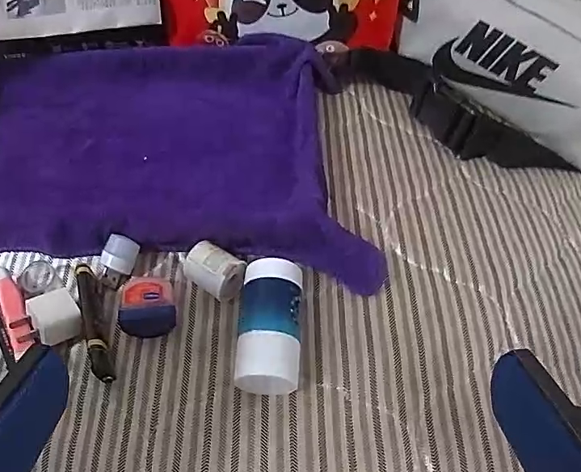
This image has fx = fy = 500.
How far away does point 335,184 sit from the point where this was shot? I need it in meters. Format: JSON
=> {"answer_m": 0.384}
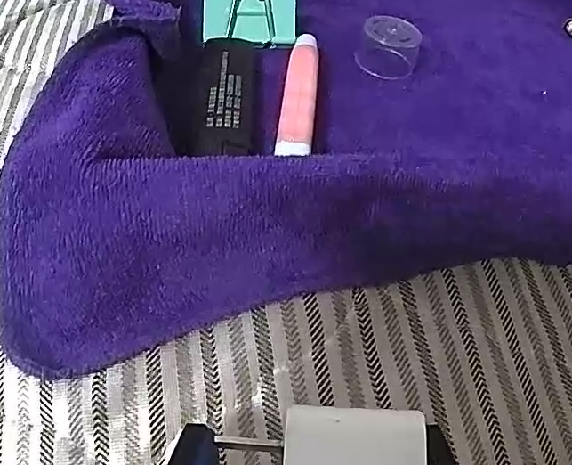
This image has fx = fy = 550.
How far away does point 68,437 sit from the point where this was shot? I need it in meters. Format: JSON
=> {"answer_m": 0.131}
